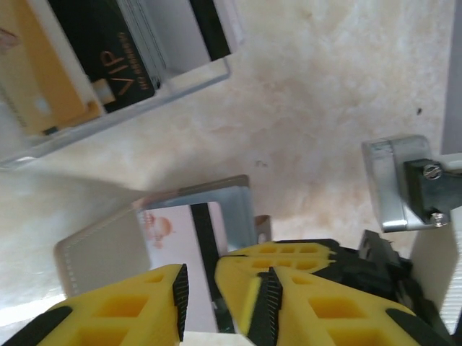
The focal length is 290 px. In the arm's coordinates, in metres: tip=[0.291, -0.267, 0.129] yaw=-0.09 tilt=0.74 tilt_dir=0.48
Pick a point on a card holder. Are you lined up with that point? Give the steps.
Card holder: pixel (102, 252)
Going straight down, the gripper lands at: (127, 220)
Offset right in the image ≈ -0.019 m
Offset up in the image ≈ -0.011 m
Image right, in the arm's axes = (cos(yaw), sin(yaw)) = (cos(-0.09), sin(-0.09)) = (0.996, -0.090)
Image up, in the arm's axes = (-sin(yaw), cos(yaw)) = (0.090, 0.996)
Move = offset right × image right + offset up × image up = -0.019 × (0.996, -0.090) + (-0.011) × (0.090, 0.996) = (-0.020, -0.009) m
New position = tip + move = (0.291, -0.267) + (-0.020, -0.009) = (0.271, -0.276) m
Distance to move = √((-0.020)² + (-0.009)²) = 0.022 m
Lined up (within 0.02 m)? 0.022 ≥ 0.02, so no
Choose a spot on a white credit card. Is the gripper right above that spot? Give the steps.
White credit card: pixel (177, 245)
Going straight down, the gripper lands at: (127, 220)
Offset right in the image ≈ 0.025 m
Offset up in the image ≈ -0.016 m
Image right, in the arm's axes = (cos(yaw), sin(yaw)) = (cos(-0.09), sin(-0.09)) = (0.996, -0.090)
Image up, in the arm's axes = (-sin(yaw), cos(yaw)) = (0.090, 0.996)
Move = offset right × image right + offset up × image up = 0.025 × (0.996, -0.090) + (-0.016) × (0.090, 0.996) = (0.023, -0.018) m
New position = tip + move = (0.291, -0.267) + (0.023, -0.018) = (0.314, -0.285) m
Distance to move = √(0.023² + (-0.018)²) = 0.029 m
Lined up (within 0.02 m)? 0.029 ≥ 0.02, so no
